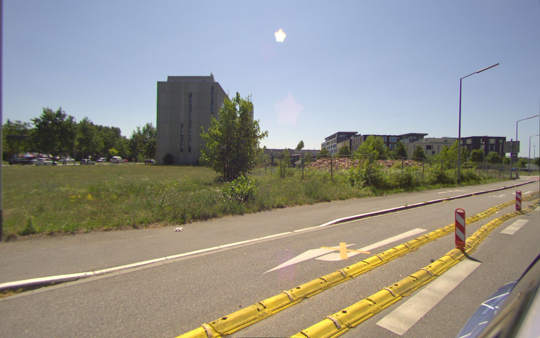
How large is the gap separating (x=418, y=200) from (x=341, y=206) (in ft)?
14.8

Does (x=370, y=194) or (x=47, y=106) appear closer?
(x=370, y=194)

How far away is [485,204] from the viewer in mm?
11531

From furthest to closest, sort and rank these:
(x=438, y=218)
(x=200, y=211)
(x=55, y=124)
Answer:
1. (x=55, y=124)
2. (x=438, y=218)
3. (x=200, y=211)

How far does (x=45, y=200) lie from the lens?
333 inches

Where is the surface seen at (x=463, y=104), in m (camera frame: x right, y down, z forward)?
(15.64, -4.68, 22.13)

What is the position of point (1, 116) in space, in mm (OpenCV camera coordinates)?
(-4526, -811, 4770)

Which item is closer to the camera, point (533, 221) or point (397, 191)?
point (533, 221)

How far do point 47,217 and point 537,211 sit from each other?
1474 centimetres

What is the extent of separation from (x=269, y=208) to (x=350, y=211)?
2.54m

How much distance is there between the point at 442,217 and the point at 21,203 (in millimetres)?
12349

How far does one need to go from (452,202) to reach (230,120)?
1145cm

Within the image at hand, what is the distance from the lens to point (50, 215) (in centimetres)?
616

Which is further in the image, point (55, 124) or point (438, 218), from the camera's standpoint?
point (55, 124)

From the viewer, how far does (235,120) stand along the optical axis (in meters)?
17.5

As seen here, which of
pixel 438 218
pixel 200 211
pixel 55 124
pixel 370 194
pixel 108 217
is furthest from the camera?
pixel 55 124

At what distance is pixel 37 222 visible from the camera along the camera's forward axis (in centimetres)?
548

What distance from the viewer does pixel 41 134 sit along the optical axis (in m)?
49.9

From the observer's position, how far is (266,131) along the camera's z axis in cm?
1666

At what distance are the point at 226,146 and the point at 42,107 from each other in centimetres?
5284

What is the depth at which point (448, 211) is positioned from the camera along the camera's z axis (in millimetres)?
9467

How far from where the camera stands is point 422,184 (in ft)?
59.5

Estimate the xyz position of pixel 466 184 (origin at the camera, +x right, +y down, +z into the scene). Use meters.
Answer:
(16.38, 1.46, 22.85)
